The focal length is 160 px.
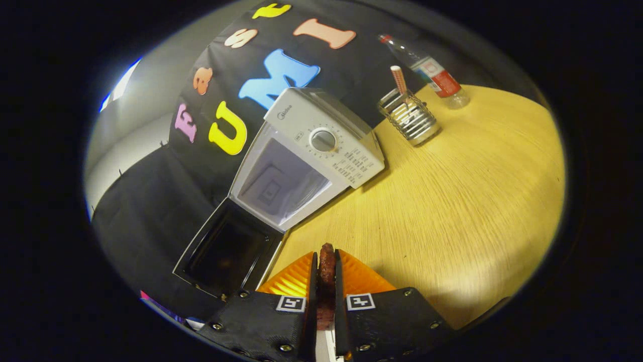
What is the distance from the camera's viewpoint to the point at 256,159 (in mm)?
321

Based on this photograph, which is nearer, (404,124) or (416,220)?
(416,220)

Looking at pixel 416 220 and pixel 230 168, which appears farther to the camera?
pixel 230 168

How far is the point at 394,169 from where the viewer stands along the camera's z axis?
11.28 inches

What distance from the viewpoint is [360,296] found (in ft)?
0.21

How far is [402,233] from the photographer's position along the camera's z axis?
0.17 m

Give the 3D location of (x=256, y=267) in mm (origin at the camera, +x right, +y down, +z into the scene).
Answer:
(-211, 276, 408)

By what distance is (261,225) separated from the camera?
47.8 cm

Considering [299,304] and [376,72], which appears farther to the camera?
[376,72]

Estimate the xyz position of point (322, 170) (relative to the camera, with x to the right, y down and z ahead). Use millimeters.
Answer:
(-9, -37, 315)

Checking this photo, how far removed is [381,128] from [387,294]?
1.799ft

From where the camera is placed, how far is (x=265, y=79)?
560 millimetres

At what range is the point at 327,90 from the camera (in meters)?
0.56

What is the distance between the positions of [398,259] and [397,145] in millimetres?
288

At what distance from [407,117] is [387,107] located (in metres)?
0.04

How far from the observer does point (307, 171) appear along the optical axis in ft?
1.14

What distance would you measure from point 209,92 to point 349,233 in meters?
1.12

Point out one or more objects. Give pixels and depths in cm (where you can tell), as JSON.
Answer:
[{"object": "food", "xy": [327, 271], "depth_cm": 10.4}, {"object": "microwave", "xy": [321, 141], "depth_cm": 26.7}, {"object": "wire holder", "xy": [409, 118]}]
